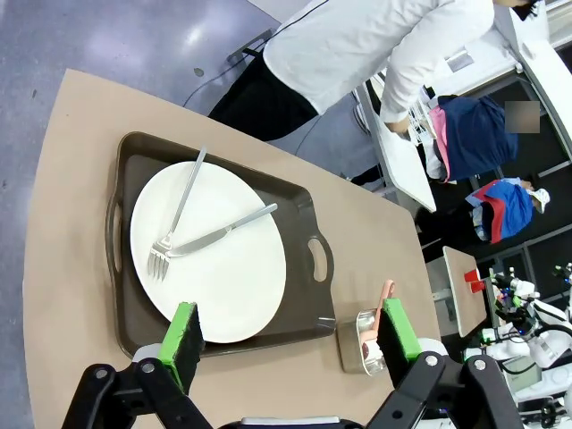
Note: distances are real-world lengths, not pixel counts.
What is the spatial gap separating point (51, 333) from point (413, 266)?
102.9 cm

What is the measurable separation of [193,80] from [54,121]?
65.55 inches

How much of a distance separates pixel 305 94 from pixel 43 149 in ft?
2.277

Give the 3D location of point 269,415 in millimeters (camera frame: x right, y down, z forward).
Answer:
(-24, 287, 416)

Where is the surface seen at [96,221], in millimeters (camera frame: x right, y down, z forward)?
(-223, 2, 339)

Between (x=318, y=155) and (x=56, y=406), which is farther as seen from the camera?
(x=318, y=155)

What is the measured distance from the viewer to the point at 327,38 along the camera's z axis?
732 mm

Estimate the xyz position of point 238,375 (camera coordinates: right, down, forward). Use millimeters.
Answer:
(-65, 215, 408)

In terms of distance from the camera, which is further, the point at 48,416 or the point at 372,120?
the point at 372,120

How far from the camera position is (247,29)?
249.9cm

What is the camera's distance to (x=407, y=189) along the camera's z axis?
1.342m

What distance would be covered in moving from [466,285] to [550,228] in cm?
238.7

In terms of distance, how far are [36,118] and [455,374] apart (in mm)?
1506

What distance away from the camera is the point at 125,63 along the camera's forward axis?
1454 millimetres

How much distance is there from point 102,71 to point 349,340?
161.3 centimetres

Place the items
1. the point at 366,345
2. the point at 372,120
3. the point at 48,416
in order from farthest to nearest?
the point at 372,120 > the point at 366,345 > the point at 48,416

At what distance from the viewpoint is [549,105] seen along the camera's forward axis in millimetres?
2962

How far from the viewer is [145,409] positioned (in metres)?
0.091

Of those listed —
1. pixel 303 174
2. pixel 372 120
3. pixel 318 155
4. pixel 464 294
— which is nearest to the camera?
pixel 303 174

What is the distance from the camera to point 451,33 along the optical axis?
614 mm

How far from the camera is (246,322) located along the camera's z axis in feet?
1.404

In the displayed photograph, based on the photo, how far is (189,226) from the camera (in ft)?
1.393
